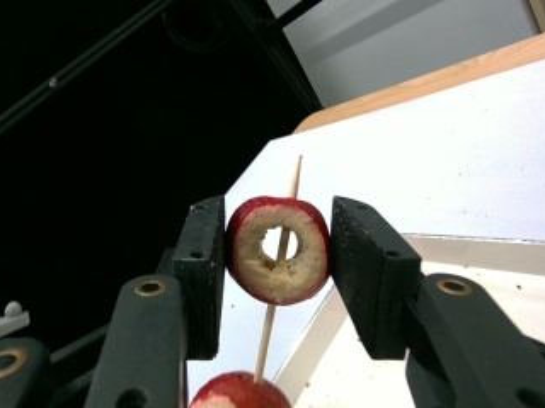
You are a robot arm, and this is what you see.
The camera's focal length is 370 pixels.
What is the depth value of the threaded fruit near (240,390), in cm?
10.2 cm
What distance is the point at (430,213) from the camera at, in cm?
27.0 cm
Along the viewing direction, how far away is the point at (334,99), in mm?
1755 mm
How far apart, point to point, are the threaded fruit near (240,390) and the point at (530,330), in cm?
14.2 cm
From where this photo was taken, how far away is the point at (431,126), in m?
0.352 m
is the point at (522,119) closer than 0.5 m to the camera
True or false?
true
